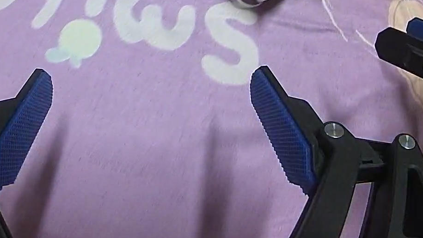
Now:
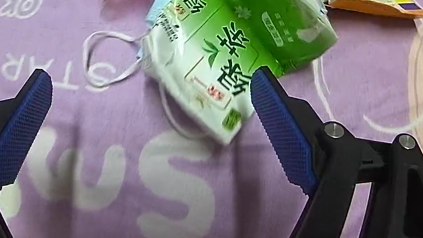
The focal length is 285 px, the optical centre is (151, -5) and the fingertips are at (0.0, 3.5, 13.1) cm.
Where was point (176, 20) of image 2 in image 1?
out of view
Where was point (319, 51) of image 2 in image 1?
out of view
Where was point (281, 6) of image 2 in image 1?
out of view
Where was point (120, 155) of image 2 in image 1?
[191, 12]
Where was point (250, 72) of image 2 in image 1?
out of view
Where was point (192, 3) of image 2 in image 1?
out of view
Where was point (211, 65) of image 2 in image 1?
out of view
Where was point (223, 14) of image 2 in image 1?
out of view
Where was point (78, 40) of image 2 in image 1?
out of view
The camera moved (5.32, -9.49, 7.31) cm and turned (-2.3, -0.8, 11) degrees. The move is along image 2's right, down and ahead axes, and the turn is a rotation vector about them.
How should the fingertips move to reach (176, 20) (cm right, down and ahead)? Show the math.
Same point in image 1: out of view, so can't triangulate
Estimated depth ~ 15.6 cm
Right of the camera = (x - centre x) * depth / focal length = (176 - 151) * 15.6 / 285 = 1.4 cm
Down from the camera = (y - centre y) * depth / focal length = (20 - (-5)) * 15.6 / 285 = 1.4 cm
Offset = (right, down, depth) - fingertips = (1.4, 1.4, 15.6) - (0.0, 3.5, 13.1) = (1.4, -2.1, 2.5) cm
Would the fingertips close on that exact spot? no
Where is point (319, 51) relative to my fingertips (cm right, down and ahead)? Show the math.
Same point in image 1: out of view, so can't triangulate
Estimated depth ~ 14.0 cm
Right of the camera ~ 9.6 cm
Down from the camera ~ 3.2 cm
Offset = (right, down, depth) - fingertips = (9.6, 3.2, 14.0) - (0.0, 3.5, 13.1) = (9.6, -0.3, 0.9) cm
Would the fingertips close on that exact spot? no
